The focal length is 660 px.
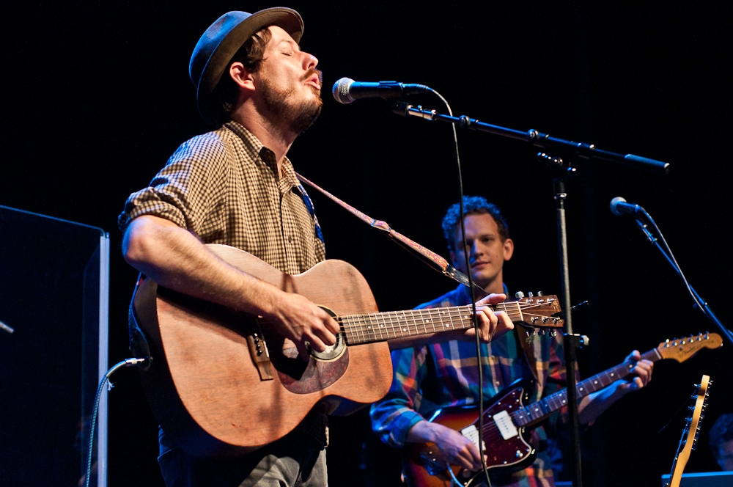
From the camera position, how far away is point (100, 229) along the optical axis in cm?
362

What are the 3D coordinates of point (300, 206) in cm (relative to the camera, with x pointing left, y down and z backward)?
(27, -15, -266)

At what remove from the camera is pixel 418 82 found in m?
5.80

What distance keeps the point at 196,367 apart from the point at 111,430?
324cm

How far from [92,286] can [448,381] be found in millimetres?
2205

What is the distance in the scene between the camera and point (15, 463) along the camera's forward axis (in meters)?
3.05

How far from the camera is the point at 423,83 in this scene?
582cm

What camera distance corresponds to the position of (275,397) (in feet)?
6.81

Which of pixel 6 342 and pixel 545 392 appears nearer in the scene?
pixel 6 342

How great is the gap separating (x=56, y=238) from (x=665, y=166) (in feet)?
9.63

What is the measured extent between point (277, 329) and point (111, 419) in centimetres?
315

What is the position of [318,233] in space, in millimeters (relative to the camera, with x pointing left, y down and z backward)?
(207, -43, -2822)

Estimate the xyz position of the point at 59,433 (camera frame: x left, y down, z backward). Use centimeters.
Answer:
(155, 96, -330)

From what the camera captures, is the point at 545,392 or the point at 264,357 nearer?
the point at 264,357

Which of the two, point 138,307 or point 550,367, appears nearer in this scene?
point 138,307

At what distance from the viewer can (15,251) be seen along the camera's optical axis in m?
3.22

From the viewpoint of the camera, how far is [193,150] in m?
2.25

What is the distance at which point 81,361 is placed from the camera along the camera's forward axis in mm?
3463

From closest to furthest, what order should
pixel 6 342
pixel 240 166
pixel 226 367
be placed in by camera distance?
pixel 226 367 < pixel 240 166 < pixel 6 342

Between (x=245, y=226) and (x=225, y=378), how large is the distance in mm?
575

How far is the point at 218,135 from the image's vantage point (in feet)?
8.04

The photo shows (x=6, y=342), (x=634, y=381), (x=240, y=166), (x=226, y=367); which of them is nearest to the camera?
(x=226, y=367)

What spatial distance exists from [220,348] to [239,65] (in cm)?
126
